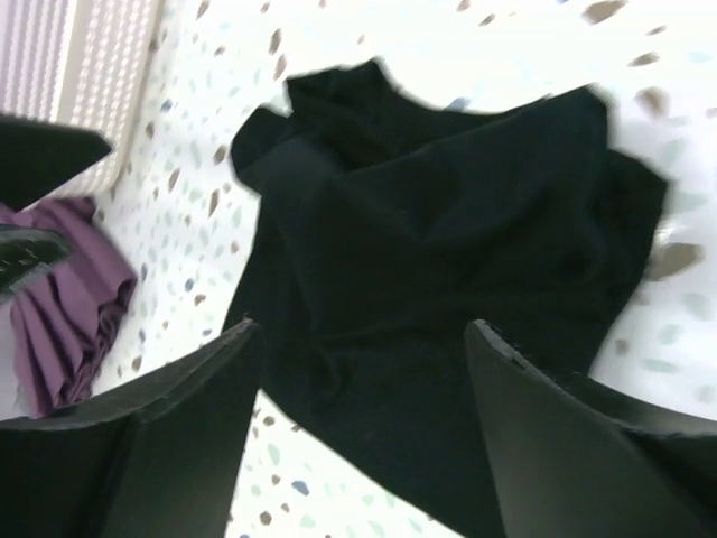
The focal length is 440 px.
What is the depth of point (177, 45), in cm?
44.5
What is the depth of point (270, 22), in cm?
36.7
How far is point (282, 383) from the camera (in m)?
0.31
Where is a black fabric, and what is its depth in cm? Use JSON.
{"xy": [415, 221], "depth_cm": 19.8}
